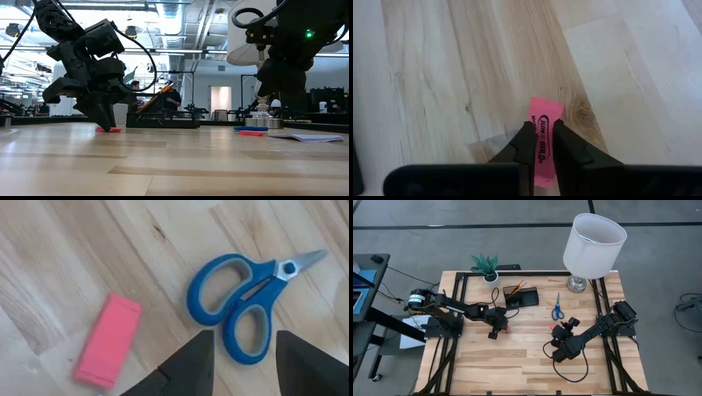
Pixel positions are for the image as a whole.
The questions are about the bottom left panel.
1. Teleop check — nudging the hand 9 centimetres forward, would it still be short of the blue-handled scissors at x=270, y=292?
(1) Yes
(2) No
1
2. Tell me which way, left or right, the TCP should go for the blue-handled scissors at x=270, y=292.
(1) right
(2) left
1
